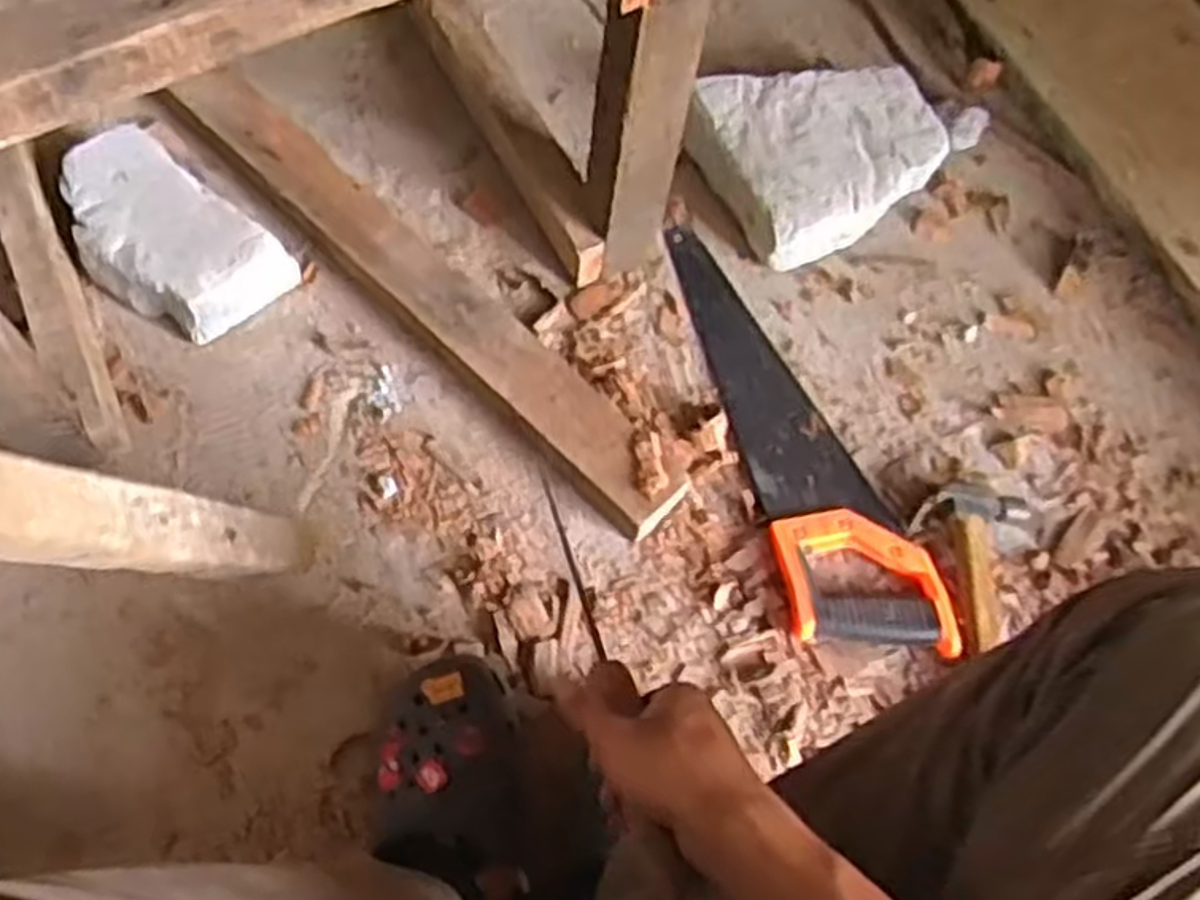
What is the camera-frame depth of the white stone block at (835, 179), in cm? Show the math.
Opposite edges: (684, 148), (953, 148)
Physical size across the view ≈ 24.3 cm
Size in the image = 953 - 684 = 269 px
Focal length ≈ 1090 px
Depth = focal length × physical size / size in the image = 1090 × 24.3 / 269 = 98.5 cm
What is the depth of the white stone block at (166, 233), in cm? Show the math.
Opposite edges: (65, 151), (263, 312)
Physical size across the view ≈ 22.5 cm
Size in the image = √((263 - 65)² + (312 - 151)²) = 255 px
Depth = focal length × physical size / size in the image = 1090 × 22.5 / 255 = 96.2 cm
